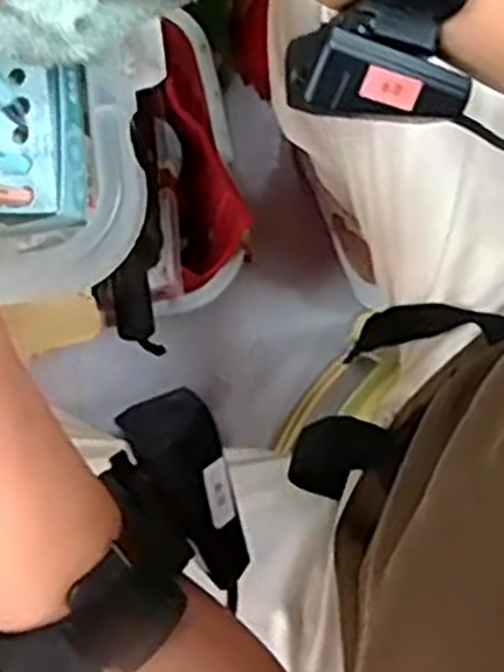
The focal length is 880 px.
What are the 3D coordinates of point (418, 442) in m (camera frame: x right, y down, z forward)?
(0.080, 0.049, 0.442)

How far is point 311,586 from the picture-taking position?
1.692 ft

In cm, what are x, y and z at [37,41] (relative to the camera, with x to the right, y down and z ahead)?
(-8.1, -11.1, 31.4)

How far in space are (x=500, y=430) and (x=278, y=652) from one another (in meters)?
0.223

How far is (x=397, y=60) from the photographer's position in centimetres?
32.5

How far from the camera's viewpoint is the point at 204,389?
3.141 ft

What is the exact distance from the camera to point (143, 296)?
693mm

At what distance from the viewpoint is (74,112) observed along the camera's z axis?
0.414 m

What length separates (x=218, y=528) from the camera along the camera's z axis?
329 millimetres

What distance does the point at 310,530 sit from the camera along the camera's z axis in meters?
0.531

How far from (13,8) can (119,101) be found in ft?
0.356

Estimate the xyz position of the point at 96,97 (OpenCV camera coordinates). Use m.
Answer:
(-0.075, -0.115, 0.407)

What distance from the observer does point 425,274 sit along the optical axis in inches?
22.26

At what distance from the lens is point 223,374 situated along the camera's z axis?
0.956m
